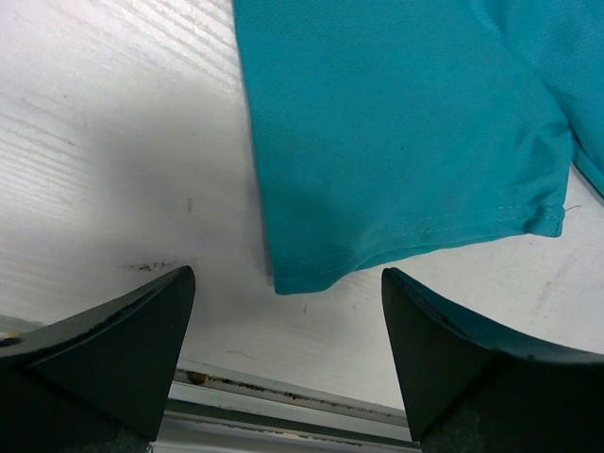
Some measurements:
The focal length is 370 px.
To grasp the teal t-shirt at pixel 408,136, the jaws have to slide right.
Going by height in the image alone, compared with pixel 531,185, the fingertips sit lower.
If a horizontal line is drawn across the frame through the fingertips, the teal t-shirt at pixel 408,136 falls above it.
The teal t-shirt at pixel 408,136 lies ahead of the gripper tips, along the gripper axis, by 0.048 meters.
